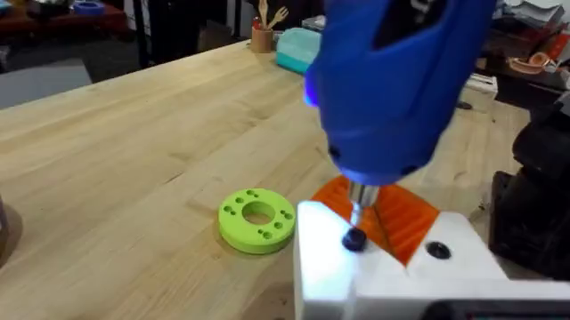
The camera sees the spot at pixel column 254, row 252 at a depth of 336 millimeters.
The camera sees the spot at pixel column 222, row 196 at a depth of 398 millimeters.
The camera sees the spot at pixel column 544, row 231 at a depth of 386 millimeters.
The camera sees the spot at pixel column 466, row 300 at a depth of 76 millimeters.
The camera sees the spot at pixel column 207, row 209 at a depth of 377 millimeters.
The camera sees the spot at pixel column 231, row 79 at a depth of 684 millimeters.
